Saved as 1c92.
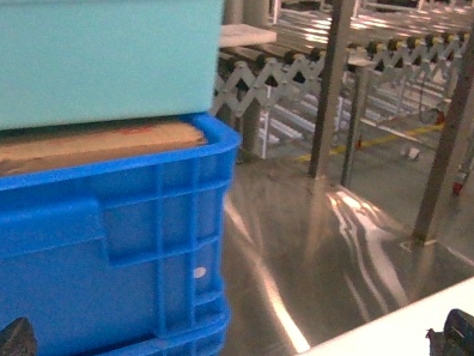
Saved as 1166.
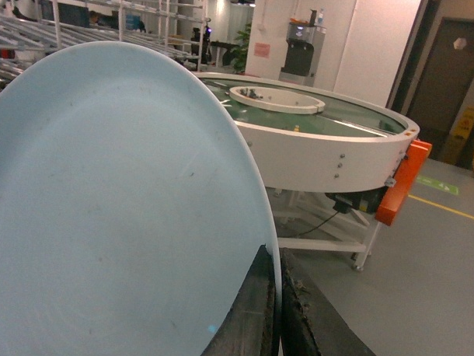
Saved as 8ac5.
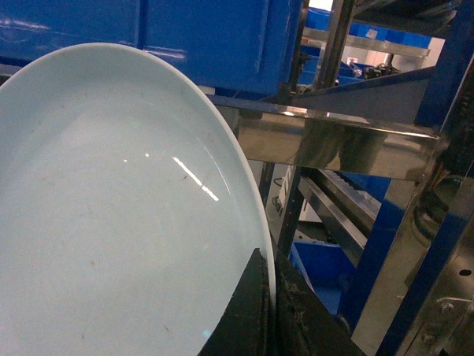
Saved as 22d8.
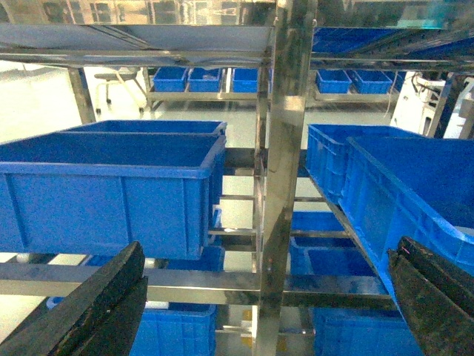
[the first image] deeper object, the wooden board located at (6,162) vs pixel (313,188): pixel (313,188)
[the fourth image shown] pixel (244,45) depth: 47.5 centimetres
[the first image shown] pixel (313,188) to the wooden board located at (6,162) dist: 108.9 centimetres
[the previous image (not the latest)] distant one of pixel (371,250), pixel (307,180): pixel (307,180)
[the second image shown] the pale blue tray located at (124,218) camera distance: 13.3 centimetres
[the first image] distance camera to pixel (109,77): 37.3 centimetres
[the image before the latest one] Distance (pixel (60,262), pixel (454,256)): 36.4 centimetres
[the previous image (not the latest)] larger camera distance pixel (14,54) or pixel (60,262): pixel (14,54)
